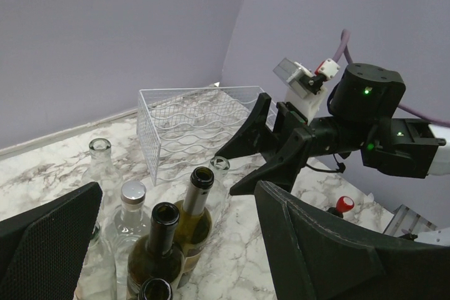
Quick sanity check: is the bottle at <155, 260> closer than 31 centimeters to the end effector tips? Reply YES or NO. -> YES
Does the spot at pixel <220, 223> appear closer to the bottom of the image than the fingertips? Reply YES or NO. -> YES
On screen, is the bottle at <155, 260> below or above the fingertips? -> below
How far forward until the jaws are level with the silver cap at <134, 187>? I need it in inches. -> ~4.7 inches
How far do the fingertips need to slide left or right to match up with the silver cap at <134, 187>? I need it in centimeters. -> 6.8 centimeters left
